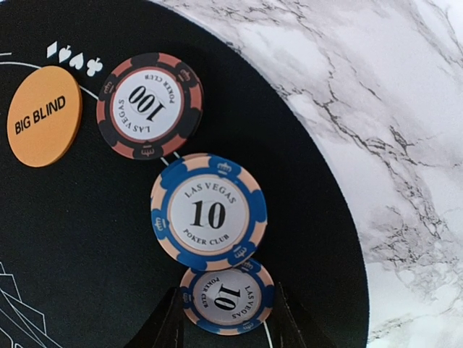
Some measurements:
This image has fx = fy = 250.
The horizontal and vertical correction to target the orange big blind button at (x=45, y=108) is 3 in to the left and 3 in up.
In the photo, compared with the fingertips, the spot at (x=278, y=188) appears higher.
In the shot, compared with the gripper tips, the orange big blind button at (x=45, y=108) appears higher.
